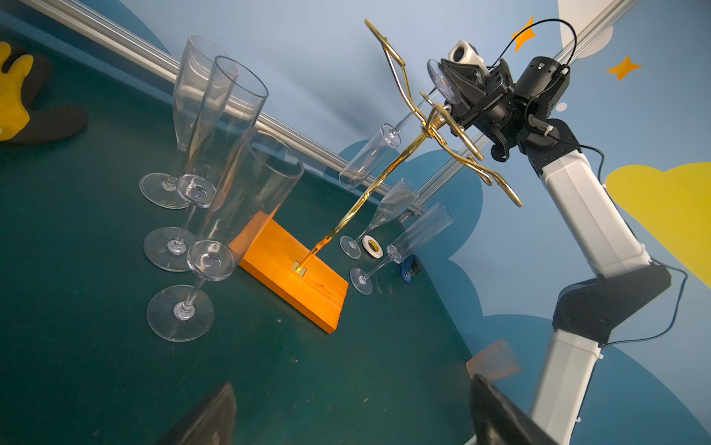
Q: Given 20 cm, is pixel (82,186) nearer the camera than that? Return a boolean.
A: false
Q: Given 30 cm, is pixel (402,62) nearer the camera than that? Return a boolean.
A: true
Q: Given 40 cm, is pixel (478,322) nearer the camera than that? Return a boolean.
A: false
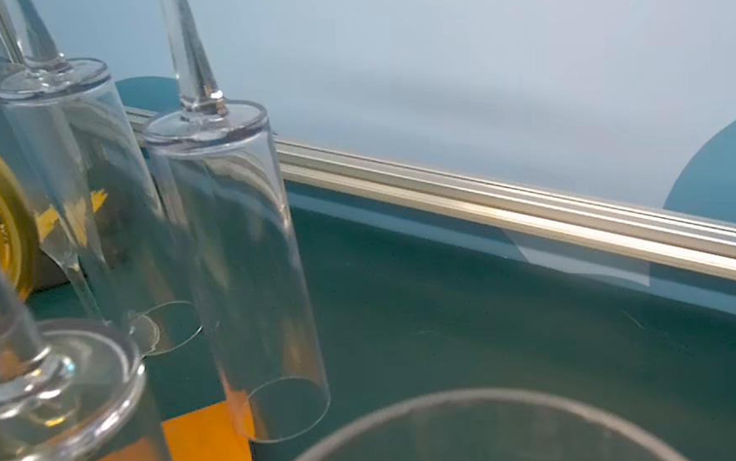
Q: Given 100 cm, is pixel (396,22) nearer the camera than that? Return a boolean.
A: true
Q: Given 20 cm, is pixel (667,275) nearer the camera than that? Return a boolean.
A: false
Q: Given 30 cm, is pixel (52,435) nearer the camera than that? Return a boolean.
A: true
